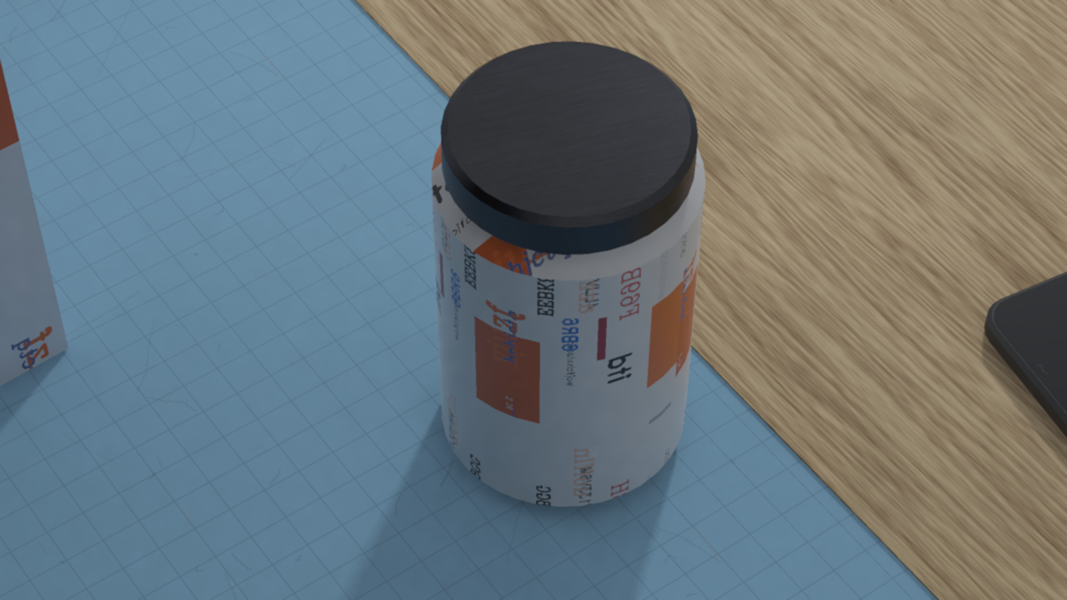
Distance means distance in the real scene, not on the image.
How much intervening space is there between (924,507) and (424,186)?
0.20m

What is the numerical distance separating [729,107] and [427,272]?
5.05 inches

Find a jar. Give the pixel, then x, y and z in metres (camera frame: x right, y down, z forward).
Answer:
[566, 270], at (0.009, -0.008, 0.635)

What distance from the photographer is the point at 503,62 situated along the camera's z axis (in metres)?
0.66

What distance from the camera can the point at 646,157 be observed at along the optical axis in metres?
0.64

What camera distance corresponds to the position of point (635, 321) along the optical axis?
0.66 metres

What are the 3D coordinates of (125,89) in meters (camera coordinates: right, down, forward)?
(-0.144, -0.074, 0.837)

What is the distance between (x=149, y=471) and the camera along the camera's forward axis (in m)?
0.73

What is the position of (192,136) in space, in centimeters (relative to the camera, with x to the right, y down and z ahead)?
(-11.8, -5.7, 82.3)

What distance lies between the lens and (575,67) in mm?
659

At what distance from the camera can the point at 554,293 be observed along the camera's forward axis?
2.099 feet

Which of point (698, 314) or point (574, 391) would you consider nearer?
point (574, 391)

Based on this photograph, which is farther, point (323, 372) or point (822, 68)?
point (822, 68)

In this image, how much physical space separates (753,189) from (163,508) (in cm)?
22.8

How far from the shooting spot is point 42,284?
734mm

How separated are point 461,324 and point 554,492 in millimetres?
69

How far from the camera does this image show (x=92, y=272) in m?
0.78

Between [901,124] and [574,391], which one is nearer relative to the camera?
[574,391]
